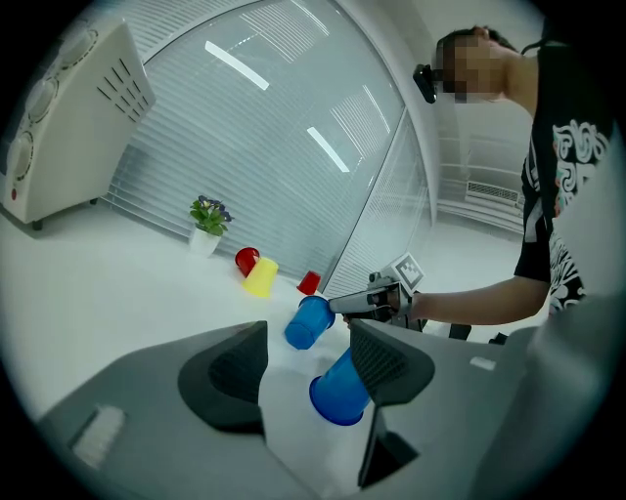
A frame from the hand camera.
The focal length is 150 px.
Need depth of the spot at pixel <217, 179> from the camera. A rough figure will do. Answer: Measured from the camera, the spot at pixel <217, 179> is 0.37 meters away.
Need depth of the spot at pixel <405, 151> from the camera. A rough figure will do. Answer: Measured from the camera, the spot at pixel <405, 151> is 1.01 meters away.
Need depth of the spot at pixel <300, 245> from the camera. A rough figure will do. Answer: Measured from the camera, the spot at pixel <300, 245> is 0.64 meters away.
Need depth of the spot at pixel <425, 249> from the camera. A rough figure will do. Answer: Measured from the camera, the spot at pixel <425, 249> is 2.35 meters away.
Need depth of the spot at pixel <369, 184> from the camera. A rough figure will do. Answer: Measured from the camera, the spot at pixel <369, 184> is 0.80 meters away.
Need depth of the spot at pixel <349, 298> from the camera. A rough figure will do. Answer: Measured from the camera, the spot at pixel <349, 298> is 0.23 meters away.
